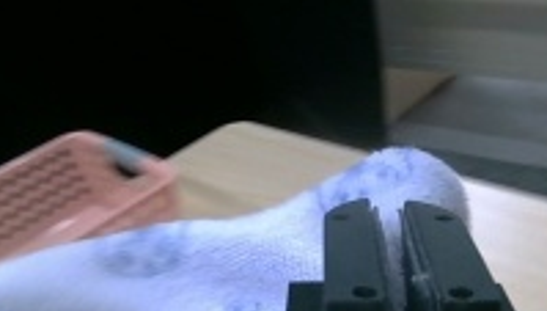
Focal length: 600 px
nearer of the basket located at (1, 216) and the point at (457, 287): The point at (457, 287)
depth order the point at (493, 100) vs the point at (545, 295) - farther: The point at (493, 100)
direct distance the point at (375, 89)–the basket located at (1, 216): 106 cm
